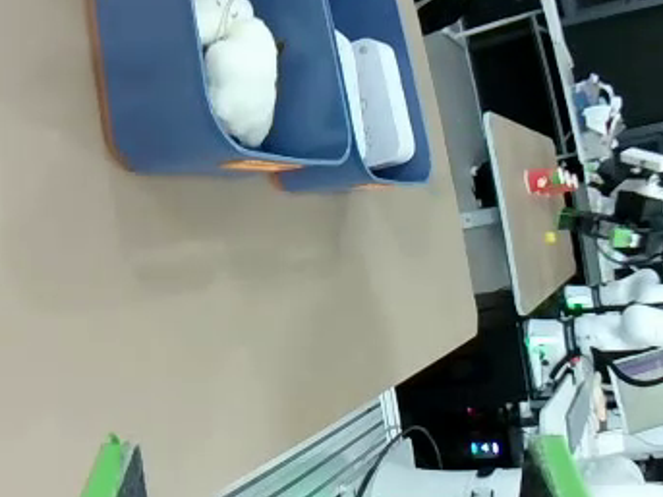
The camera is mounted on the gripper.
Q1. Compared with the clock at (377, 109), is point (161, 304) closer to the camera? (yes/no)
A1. yes

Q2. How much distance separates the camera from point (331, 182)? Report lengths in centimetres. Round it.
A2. 64 centimetres

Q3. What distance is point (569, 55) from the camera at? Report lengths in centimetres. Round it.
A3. 479 centimetres

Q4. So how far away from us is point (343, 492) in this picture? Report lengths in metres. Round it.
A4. 0.95 metres

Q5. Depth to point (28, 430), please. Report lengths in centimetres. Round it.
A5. 36 centimetres

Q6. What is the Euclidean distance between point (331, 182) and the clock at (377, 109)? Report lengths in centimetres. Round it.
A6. 12 centimetres

